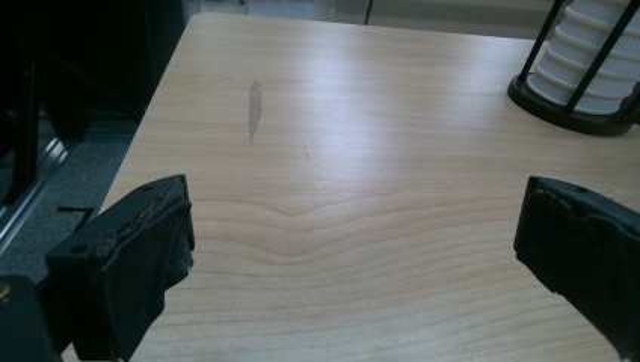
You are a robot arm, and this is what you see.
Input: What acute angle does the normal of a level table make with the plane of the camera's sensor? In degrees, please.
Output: 40
